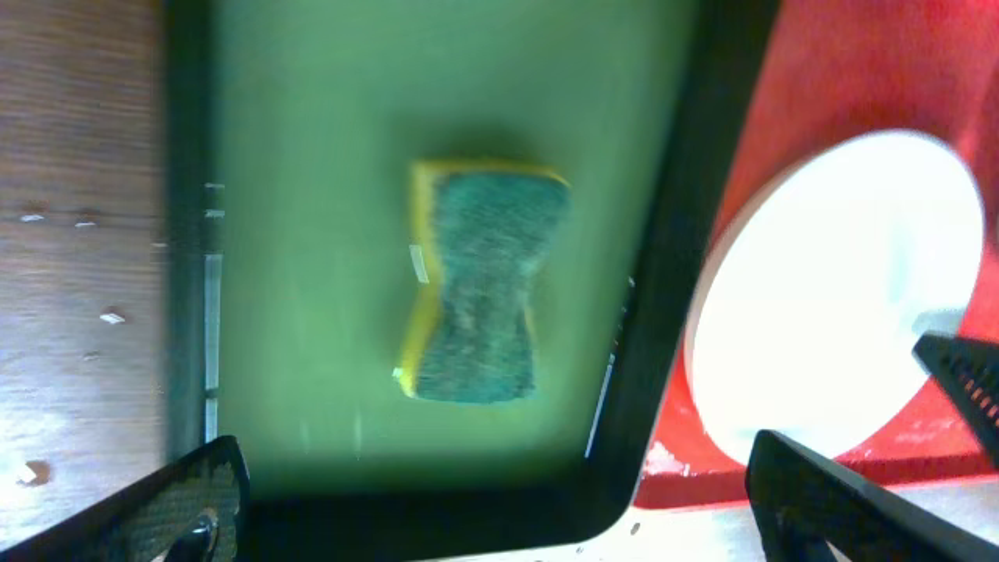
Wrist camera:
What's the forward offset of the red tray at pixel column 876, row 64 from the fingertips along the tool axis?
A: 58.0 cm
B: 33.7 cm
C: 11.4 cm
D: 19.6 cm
D

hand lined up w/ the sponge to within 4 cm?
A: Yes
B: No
A

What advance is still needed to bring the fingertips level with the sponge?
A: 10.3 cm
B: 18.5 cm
A

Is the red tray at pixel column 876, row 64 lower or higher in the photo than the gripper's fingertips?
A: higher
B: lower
A

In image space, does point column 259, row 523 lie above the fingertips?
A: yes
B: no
B

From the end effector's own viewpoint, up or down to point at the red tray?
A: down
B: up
B

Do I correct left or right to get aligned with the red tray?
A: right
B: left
A

